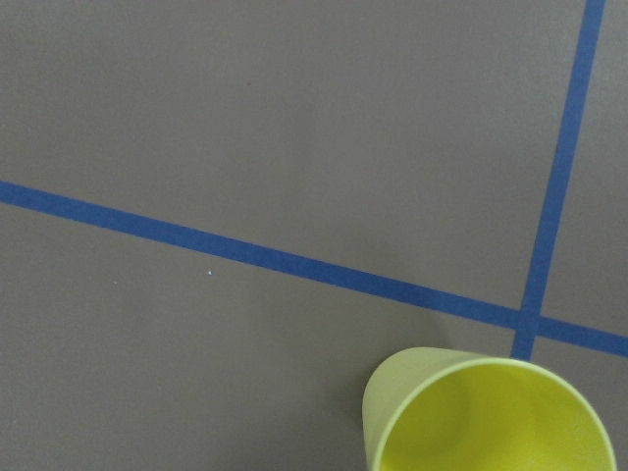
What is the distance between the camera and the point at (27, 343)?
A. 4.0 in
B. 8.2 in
B. 8.2 in

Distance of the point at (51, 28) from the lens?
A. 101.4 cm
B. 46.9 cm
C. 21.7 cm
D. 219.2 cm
C. 21.7 cm

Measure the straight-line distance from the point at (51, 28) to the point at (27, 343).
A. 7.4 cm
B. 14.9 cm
B. 14.9 cm

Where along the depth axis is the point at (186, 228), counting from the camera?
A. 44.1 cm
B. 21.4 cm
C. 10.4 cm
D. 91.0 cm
B. 21.4 cm

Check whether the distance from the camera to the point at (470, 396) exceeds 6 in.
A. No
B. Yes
B. Yes

